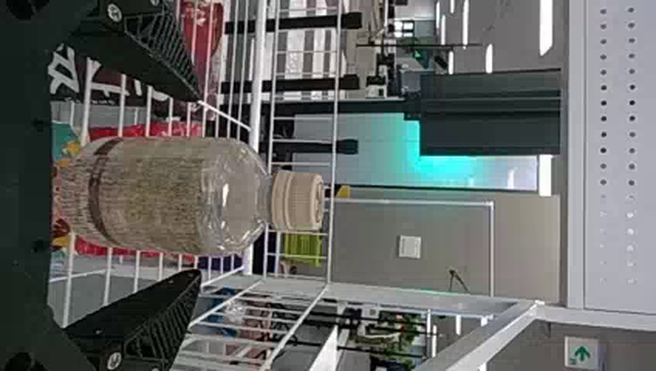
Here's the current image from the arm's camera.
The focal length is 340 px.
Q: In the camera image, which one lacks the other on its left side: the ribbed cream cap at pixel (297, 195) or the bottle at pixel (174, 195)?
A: The bottle.
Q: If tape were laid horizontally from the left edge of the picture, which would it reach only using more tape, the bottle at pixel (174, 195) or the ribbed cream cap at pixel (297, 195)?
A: The ribbed cream cap.
